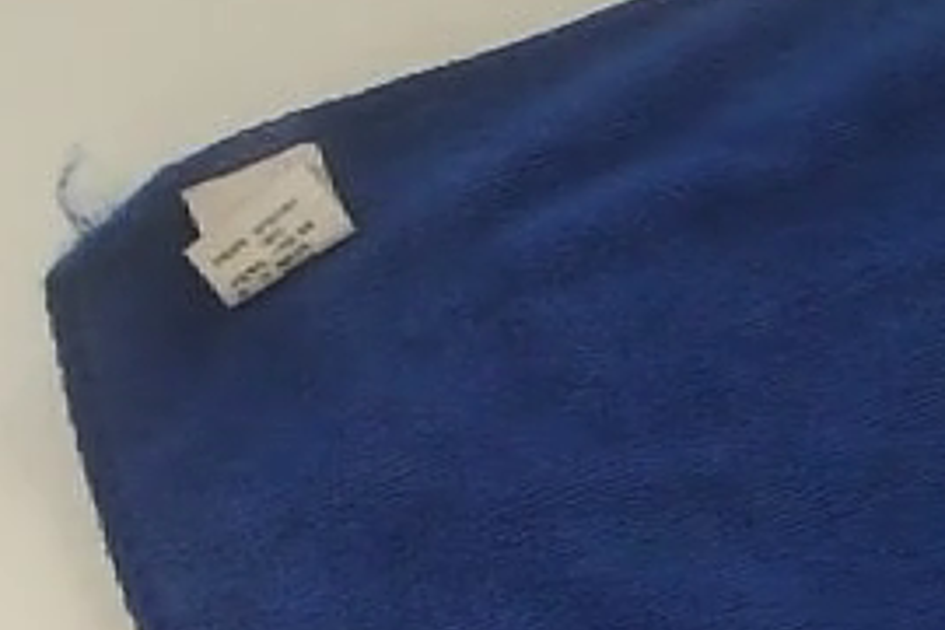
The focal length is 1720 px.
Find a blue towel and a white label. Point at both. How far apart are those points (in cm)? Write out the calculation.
Blue towel: pixel (894, 404), depth ≈ 27.7 cm
White label: pixel (274, 211), depth ≈ 29.8 cm
Gap in the image plane ≈ 10.7 cm
Depth gap = 29.8 − 27.7 = 2.1 cm
Total distance = √(gap in the image plane² + depth gap²) = √(10.7² + 2.1²) = 10.9 cm
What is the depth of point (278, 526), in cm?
27.7
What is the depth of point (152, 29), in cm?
31.7
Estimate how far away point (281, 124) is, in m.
0.304
